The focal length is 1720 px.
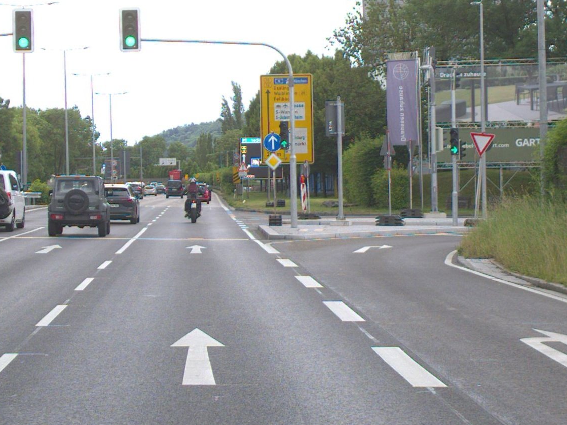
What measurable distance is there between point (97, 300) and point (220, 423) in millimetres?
11425

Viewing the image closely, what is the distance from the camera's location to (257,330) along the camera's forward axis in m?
18.0

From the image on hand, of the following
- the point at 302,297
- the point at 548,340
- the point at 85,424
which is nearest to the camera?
the point at 85,424

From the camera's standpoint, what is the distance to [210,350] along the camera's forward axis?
1576 cm

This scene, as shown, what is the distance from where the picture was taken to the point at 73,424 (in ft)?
35.6

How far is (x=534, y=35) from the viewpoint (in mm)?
78602

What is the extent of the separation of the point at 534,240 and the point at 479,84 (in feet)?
161

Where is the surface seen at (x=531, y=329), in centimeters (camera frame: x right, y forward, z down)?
(263, 1834, 123)

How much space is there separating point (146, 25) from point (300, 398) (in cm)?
4022

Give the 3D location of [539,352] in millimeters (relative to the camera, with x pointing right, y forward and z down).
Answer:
(2341, 15805, 1267)

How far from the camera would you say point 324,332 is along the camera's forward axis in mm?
17642

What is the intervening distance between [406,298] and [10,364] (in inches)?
370

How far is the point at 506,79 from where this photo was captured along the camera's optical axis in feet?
259

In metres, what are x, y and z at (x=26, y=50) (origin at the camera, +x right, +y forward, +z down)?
(-7.73, 51.48, -4.84)

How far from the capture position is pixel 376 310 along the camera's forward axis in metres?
20.8

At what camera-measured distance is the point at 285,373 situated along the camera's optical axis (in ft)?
45.5

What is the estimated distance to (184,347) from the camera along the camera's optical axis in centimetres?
1612

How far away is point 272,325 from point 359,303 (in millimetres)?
3481

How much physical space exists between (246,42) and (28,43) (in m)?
6.60

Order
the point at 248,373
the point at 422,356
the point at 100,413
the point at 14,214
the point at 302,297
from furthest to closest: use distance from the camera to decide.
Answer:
the point at 14,214 > the point at 302,297 > the point at 422,356 > the point at 248,373 > the point at 100,413

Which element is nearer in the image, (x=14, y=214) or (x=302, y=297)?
(x=302, y=297)

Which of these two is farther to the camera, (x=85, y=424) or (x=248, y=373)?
(x=248, y=373)

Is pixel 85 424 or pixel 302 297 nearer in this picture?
pixel 85 424
